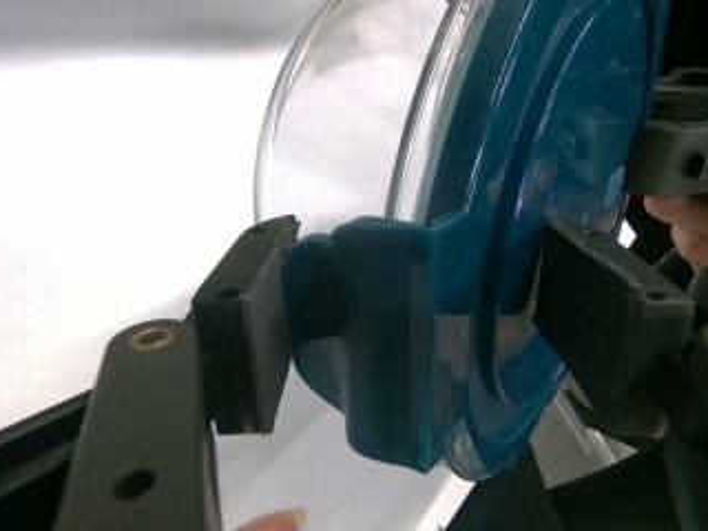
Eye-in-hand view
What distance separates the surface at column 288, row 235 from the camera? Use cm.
10.5 centimeters.
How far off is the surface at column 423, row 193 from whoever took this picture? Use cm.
8.8 centimeters.
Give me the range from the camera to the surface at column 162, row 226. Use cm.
19.4 centimeters.
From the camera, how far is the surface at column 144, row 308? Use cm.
17.7 centimeters.
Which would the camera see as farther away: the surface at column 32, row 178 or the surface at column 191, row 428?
The surface at column 32, row 178.
